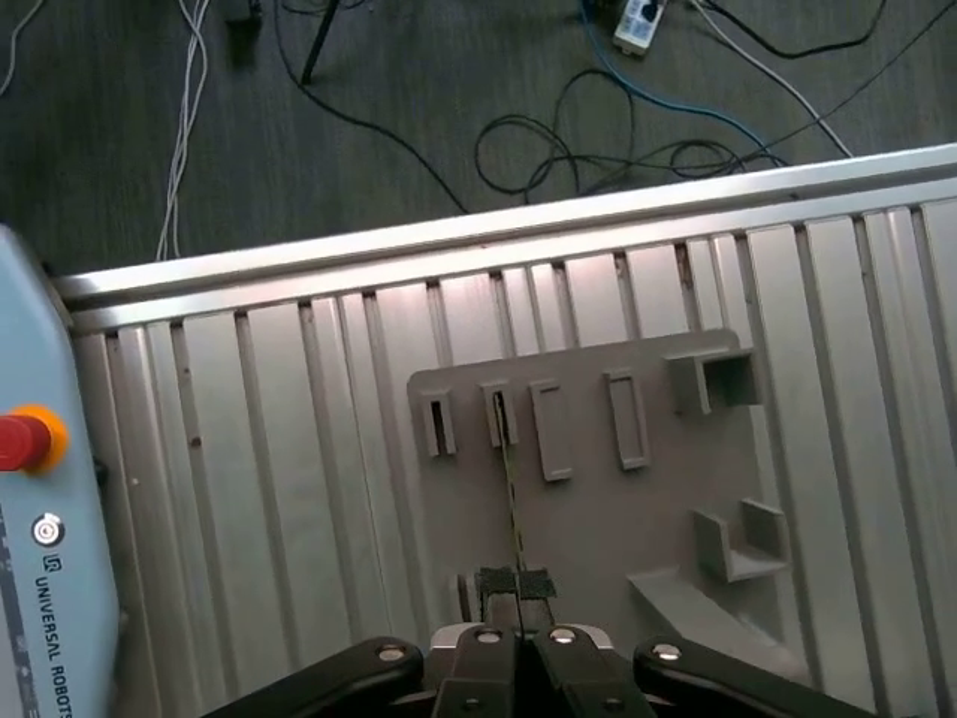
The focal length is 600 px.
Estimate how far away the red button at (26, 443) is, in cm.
31.2
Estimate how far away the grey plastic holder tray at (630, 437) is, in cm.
36.4
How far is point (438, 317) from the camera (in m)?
0.374
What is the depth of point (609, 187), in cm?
123.5
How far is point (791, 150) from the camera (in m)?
1.253
